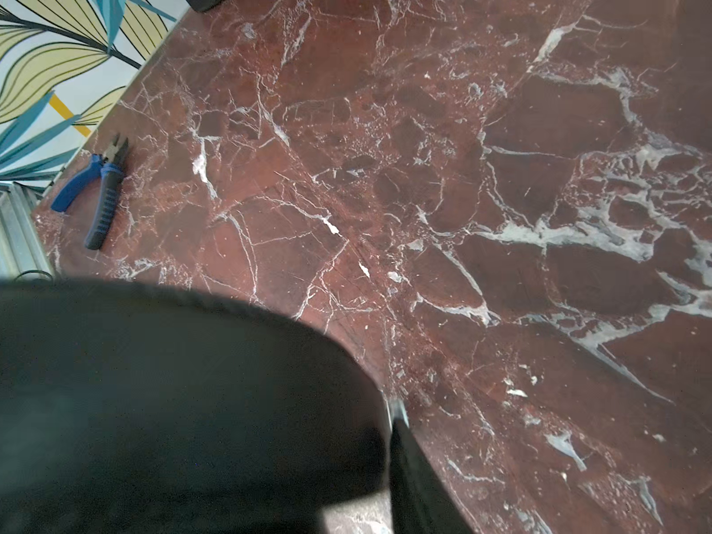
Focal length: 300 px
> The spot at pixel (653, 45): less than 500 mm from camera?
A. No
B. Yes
B
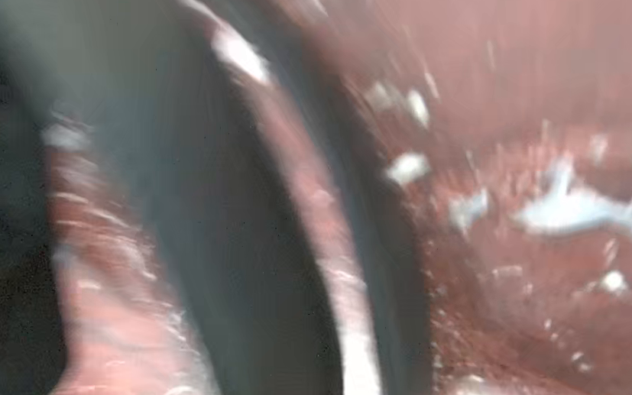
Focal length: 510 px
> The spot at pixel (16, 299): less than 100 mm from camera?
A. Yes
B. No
B
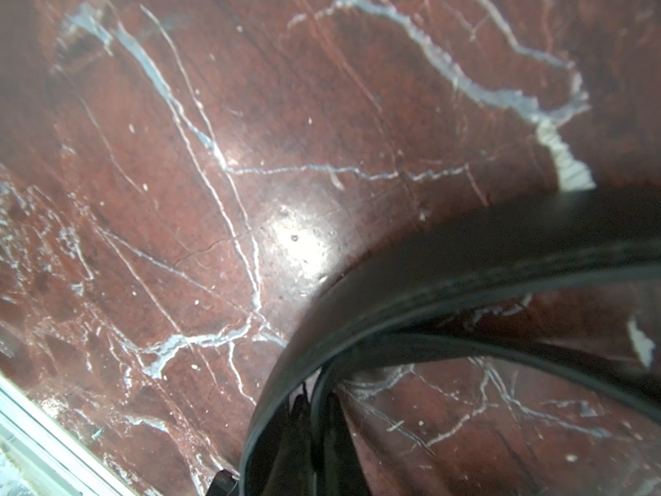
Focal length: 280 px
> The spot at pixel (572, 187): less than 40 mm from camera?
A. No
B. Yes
A
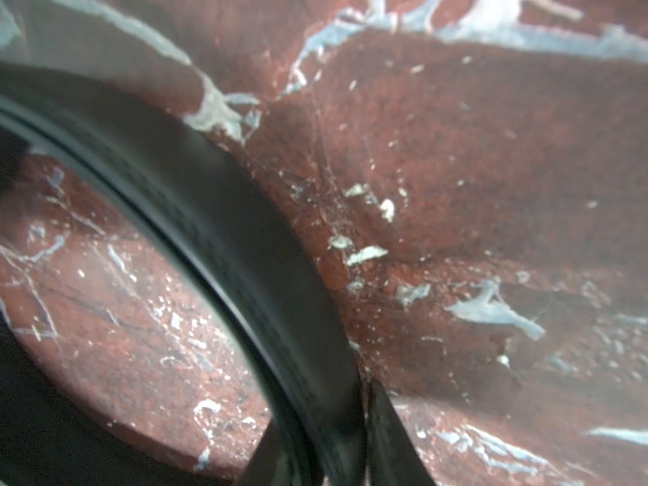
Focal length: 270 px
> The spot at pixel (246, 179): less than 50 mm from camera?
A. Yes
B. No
B
